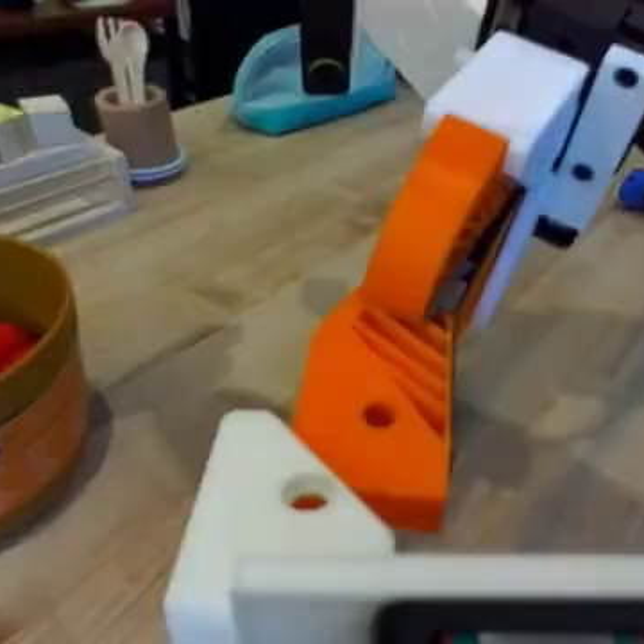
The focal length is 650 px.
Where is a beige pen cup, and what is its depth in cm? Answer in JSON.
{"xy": [135, 124], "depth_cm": 54.8}
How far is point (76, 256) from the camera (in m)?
0.48
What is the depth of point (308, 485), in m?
0.11
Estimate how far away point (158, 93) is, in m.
0.57
